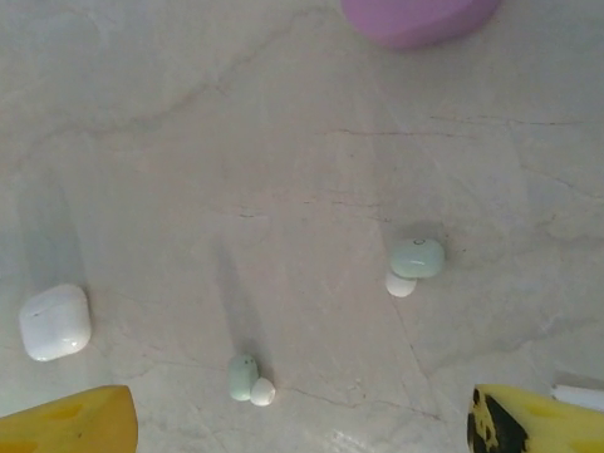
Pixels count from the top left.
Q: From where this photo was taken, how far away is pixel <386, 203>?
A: It's 20.8 cm away.
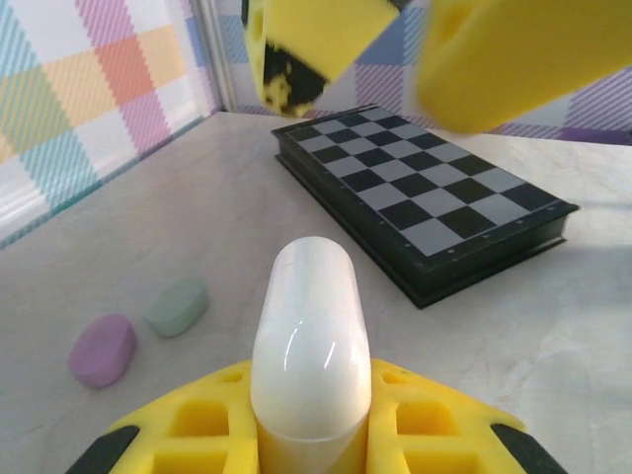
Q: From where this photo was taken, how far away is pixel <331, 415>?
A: It's 5.9 cm away.
